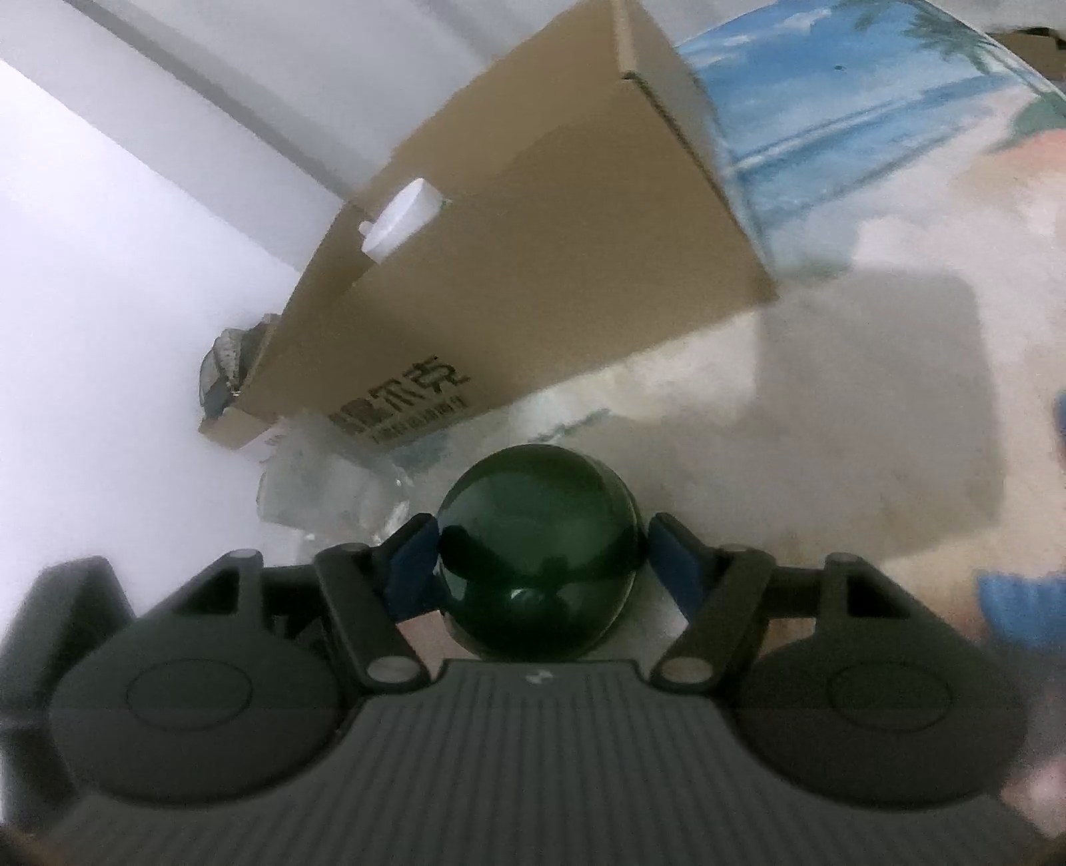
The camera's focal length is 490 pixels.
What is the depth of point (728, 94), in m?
0.295
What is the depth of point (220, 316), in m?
1.294
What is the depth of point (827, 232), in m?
0.186
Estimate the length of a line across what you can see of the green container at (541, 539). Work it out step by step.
True size ≈ 5.6 cm
Opposite edges: (440, 556), (642, 548)
Apparent size = sqrt((642 - 440)^2 + (556 - 548)^2) = 202 px
